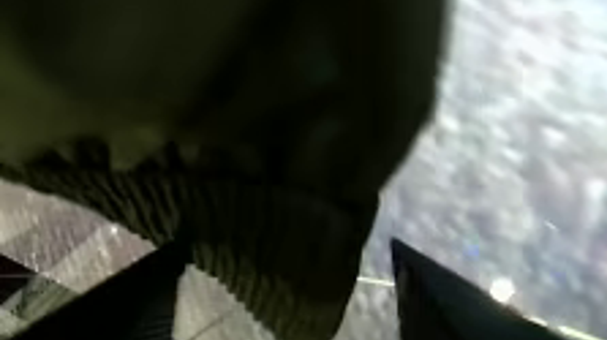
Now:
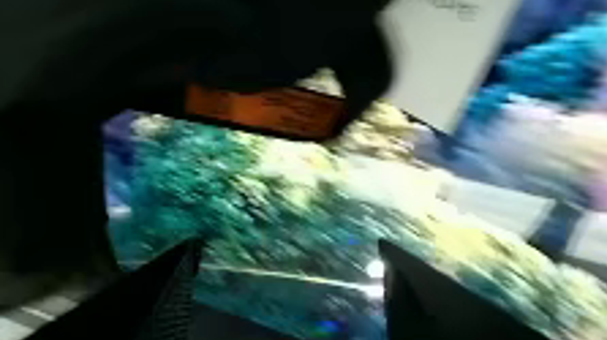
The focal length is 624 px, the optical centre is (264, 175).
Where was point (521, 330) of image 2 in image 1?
on the gripper
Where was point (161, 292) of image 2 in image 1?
on the gripper
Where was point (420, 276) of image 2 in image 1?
on the gripper
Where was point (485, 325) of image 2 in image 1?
on the gripper
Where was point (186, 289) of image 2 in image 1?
on the gripper
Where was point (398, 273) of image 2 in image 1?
on the gripper
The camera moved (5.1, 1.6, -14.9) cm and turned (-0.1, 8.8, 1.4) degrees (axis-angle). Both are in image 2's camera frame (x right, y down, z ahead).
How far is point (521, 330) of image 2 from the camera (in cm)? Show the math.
Match in image 1: it moves with the camera, so can't triangulate
Estimated depth ≈ 11.4 cm
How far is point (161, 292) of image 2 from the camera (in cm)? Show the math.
Match in image 1: it moves with the camera, so can't triangulate
Estimated depth ≈ 13.1 cm
